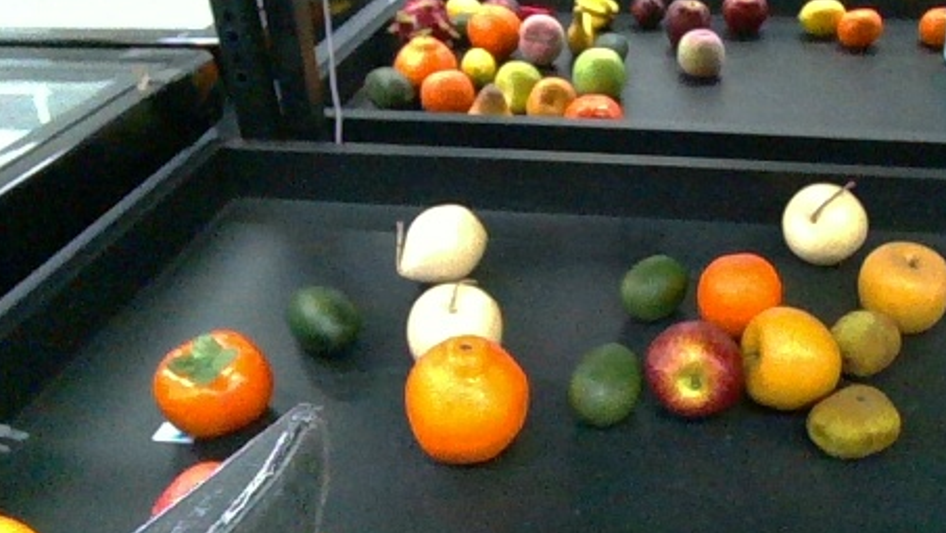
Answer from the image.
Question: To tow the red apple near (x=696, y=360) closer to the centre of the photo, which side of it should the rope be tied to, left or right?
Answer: Left.

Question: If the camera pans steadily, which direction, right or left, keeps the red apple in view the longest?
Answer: Right.

